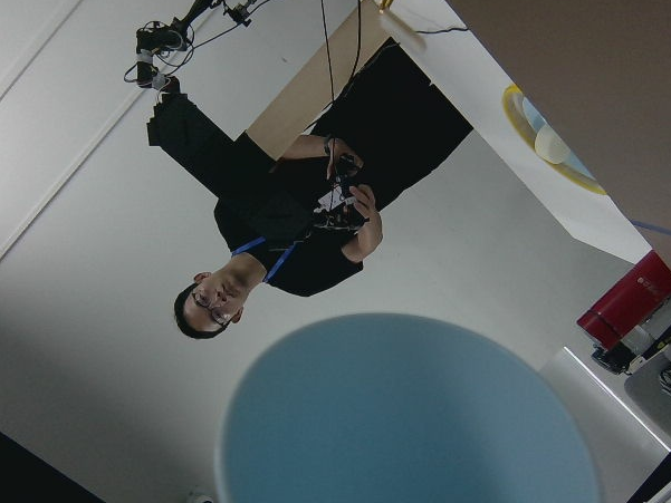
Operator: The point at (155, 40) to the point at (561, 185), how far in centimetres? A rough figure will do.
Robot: approximately 94 centimetres
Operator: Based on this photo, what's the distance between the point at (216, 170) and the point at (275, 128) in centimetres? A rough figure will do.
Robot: approximately 16 centimetres
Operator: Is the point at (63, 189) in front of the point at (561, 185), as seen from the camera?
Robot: no
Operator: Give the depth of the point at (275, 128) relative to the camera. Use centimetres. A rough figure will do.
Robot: approximately 115 centimetres
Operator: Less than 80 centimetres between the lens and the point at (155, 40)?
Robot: no
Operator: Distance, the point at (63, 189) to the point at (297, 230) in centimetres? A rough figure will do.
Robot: approximately 166 centimetres
